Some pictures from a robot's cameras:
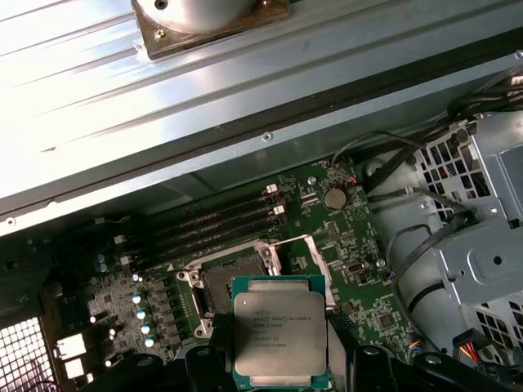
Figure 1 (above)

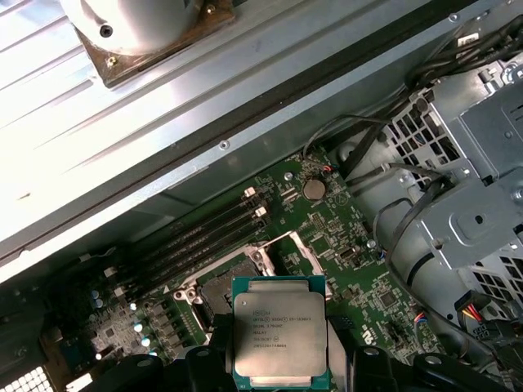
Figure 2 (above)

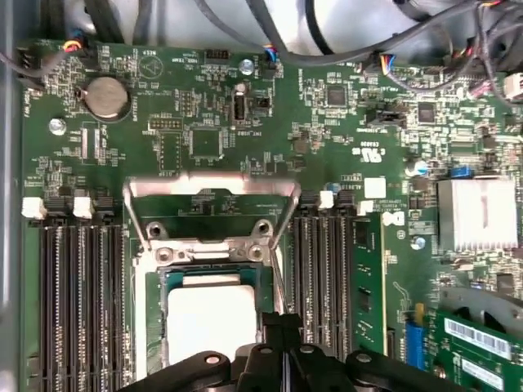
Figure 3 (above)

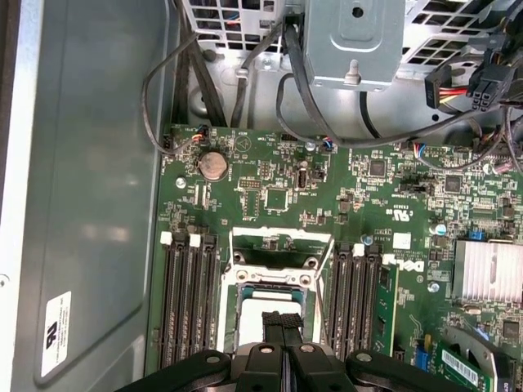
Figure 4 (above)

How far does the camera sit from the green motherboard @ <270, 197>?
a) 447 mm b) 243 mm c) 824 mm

b

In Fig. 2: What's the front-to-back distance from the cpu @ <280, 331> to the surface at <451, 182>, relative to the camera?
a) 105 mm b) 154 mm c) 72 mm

a

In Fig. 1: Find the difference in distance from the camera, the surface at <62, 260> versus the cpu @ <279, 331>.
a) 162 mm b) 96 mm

a

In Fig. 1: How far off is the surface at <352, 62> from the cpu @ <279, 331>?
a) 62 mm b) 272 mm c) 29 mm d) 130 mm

b

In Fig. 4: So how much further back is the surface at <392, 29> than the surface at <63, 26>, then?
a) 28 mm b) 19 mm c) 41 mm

c

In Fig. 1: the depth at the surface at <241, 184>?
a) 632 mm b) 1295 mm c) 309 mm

c

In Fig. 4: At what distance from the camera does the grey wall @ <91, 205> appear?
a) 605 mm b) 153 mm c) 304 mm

b

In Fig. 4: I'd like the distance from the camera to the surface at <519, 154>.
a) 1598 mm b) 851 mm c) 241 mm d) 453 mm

c

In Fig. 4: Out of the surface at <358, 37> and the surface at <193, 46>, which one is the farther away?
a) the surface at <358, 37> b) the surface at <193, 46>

b

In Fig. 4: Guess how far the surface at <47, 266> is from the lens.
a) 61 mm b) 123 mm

b

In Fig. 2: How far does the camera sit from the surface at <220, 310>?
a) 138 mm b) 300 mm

b

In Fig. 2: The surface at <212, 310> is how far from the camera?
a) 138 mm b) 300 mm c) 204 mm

b

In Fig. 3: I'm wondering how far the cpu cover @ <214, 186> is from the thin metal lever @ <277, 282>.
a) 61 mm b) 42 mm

a

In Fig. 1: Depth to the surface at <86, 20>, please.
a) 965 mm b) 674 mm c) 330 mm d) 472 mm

c

